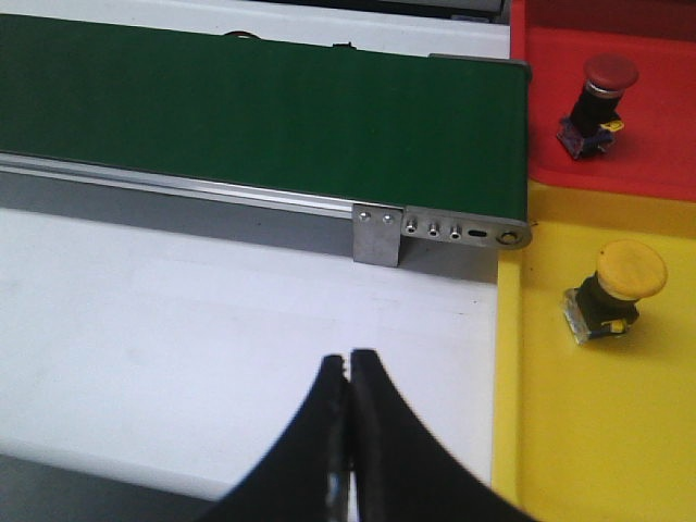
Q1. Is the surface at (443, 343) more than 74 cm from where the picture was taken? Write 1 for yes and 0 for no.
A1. 0

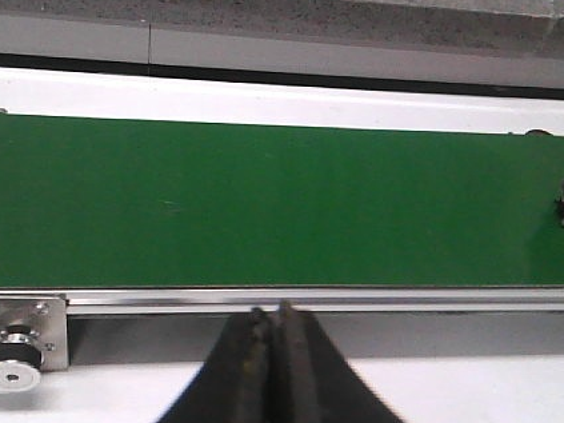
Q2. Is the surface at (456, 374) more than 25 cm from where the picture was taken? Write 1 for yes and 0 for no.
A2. 1

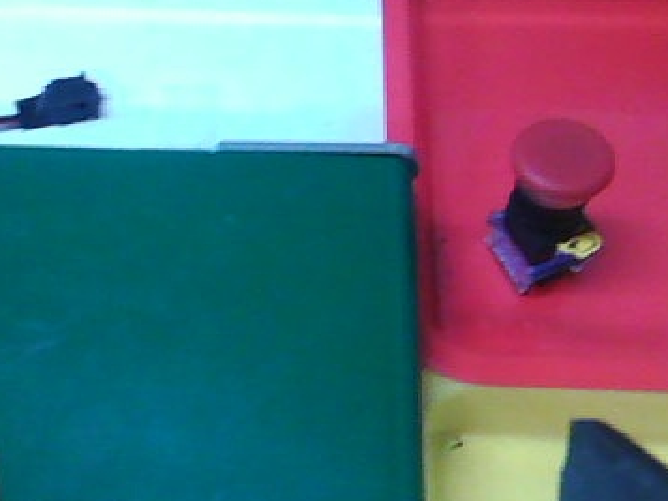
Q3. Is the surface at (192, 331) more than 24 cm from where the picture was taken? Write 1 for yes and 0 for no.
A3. 1

